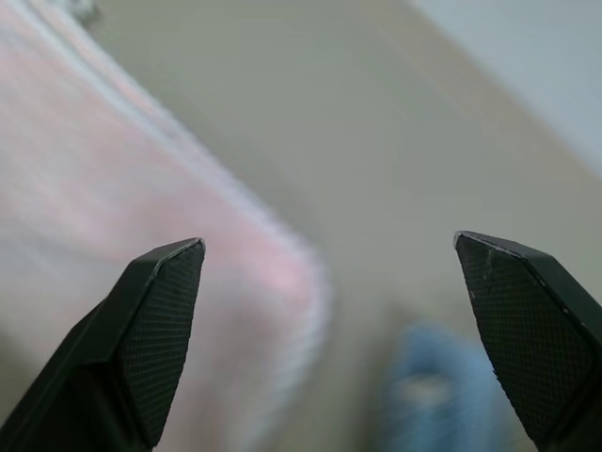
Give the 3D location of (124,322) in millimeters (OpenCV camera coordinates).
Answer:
(-29, 16, 62)

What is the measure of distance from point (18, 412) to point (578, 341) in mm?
86

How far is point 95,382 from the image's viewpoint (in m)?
0.057

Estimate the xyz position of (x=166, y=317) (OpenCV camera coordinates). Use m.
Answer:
(-0.027, 0.019, 0.076)

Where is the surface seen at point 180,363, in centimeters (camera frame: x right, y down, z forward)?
(-2.6, 3.1, 8.2)

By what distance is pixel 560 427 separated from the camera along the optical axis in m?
0.063

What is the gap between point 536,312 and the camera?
6.9 centimetres

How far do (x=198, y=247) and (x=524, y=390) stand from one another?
0.082 m

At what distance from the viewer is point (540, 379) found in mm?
68

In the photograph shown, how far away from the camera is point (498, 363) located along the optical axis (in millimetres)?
81

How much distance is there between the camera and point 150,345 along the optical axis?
0.068 metres

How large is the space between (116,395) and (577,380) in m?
0.075

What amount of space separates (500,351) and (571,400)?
0.019 meters

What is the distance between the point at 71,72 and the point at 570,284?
0.249 metres

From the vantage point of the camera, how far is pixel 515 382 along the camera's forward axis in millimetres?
75

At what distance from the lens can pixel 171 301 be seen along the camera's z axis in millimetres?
79

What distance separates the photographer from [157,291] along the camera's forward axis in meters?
0.072

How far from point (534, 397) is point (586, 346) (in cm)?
1.6
